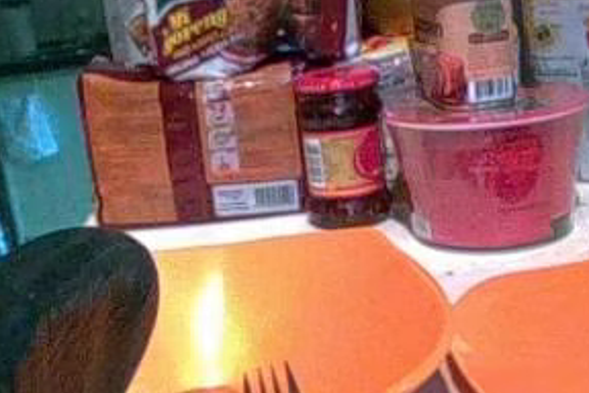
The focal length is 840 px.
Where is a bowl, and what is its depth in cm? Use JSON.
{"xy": [491, 175], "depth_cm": 47.9}
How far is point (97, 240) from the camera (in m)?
0.094
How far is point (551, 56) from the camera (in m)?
0.584
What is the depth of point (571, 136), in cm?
48.4
